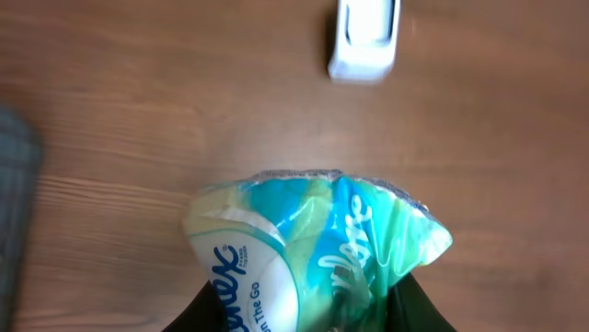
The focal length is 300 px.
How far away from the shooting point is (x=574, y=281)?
52.1 cm

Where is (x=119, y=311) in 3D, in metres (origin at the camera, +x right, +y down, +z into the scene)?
(-0.227, 0.185, 0.380)

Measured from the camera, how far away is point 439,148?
1.641 feet

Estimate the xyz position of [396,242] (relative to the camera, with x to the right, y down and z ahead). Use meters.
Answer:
(0.025, 0.018, 0.073)

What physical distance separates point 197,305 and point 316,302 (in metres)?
0.027

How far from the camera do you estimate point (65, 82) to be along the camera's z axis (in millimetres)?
400

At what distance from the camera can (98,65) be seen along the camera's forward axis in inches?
16.18

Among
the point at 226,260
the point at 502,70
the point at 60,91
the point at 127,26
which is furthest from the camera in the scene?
the point at 502,70

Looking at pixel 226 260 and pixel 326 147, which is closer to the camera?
pixel 226 260

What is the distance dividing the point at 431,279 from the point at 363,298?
46.7 centimetres

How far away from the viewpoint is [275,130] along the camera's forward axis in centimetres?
44.9

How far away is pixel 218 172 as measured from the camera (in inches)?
16.74

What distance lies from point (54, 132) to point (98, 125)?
5.2cm

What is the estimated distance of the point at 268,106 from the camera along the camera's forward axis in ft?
1.481

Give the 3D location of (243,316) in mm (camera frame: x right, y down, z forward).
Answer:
(-12, 34, 68)

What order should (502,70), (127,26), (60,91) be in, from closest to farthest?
1. (60,91)
2. (127,26)
3. (502,70)

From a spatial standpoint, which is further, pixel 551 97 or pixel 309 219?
pixel 551 97

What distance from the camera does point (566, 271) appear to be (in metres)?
0.521

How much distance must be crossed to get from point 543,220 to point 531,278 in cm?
10.2

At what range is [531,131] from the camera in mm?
543

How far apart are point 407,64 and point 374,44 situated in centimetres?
11.4

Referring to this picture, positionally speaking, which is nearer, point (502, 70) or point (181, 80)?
point (181, 80)
